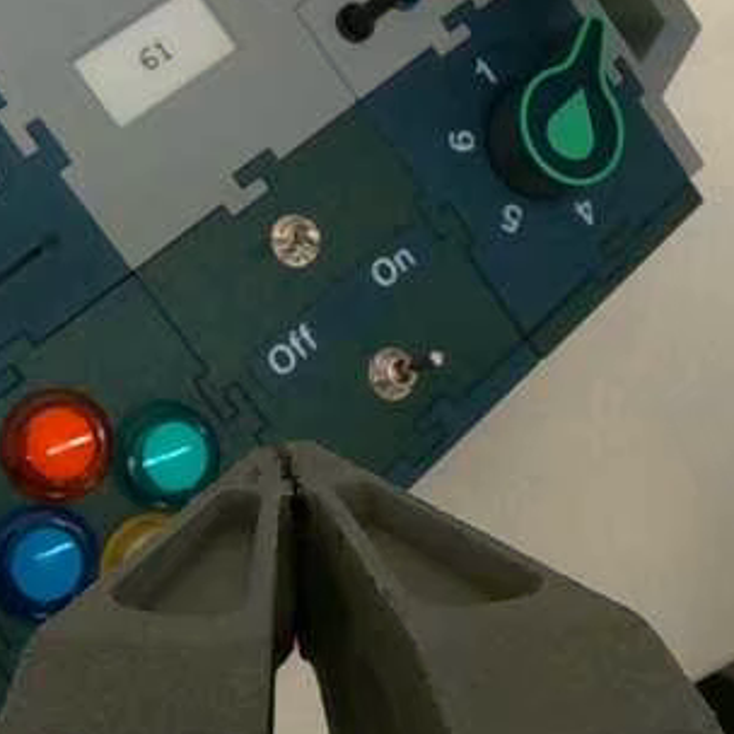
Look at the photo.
Camera distance of the top switch at 300,235?
337 millimetres
How much jaw opening does the display at 155,68 require?
25 millimetres
Estimate depth: the green knob at 566,129.
351 millimetres
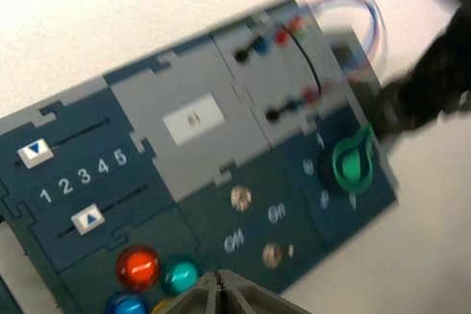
Camera distance of the bottom switch at 271,255?
342 millimetres
How much jaw opening does the coloured button at 137,268 require?
31 millimetres
Estimate depth: the green-topped knob at 352,164.
362 millimetres
